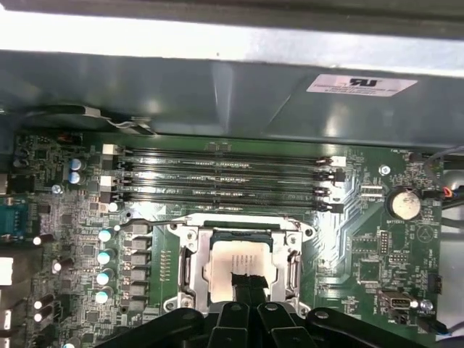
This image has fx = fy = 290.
How wide do my fingers need to spread to hold the round coin battery seen at (404, 204)?
24mm.
Could you work out the distance between the round coin battery seen at (404, 204) and the cpu seen at (230, 259)?
128mm.
